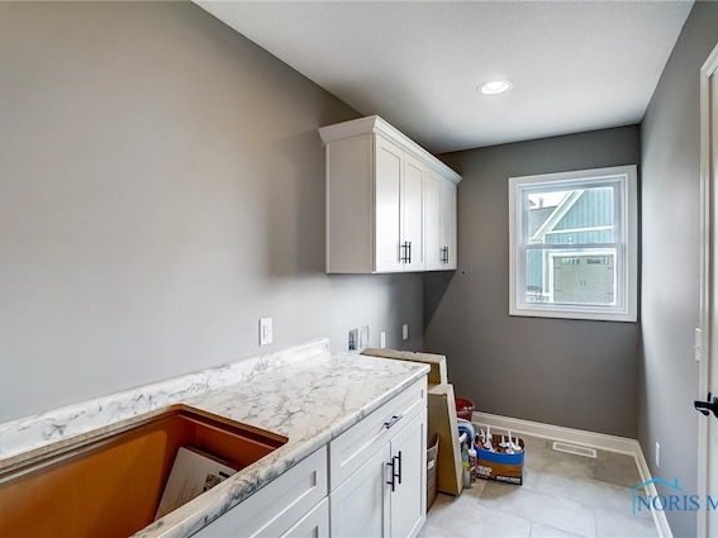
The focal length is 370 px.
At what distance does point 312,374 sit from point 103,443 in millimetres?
829

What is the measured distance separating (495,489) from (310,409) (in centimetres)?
175

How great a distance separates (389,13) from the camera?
1.56 m

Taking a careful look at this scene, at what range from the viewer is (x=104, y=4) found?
4.05 ft

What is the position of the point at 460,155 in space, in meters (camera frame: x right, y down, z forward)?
(0.93, -1.04, 3.43)

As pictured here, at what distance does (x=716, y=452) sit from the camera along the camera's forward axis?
1227 millimetres

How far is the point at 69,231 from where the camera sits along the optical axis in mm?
1155

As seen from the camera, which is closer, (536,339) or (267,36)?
(267,36)

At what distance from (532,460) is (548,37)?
2.71 meters

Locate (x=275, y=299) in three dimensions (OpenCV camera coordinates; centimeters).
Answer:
(-42, 15, 189)

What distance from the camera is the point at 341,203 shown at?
218 cm

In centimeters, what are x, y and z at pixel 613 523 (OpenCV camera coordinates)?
(142, 142, 208)

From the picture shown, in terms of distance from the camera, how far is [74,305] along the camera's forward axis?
3.83 feet

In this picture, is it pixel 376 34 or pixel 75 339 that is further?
pixel 376 34

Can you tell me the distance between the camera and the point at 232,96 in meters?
1.68

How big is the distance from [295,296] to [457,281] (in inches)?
74.6

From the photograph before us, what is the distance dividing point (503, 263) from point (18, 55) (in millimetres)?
3160

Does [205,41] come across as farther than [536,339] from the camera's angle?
No

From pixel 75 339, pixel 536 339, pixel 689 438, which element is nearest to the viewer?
pixel 75 339

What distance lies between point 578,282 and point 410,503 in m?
2.23

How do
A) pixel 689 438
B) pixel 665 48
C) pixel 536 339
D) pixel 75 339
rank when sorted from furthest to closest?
1. pixel 536 339
2. pixel 665 48
3. pixel 689 438
4. pixel 75 339

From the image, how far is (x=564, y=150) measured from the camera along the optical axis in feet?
9.92

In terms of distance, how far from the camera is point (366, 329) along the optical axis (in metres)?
2.63
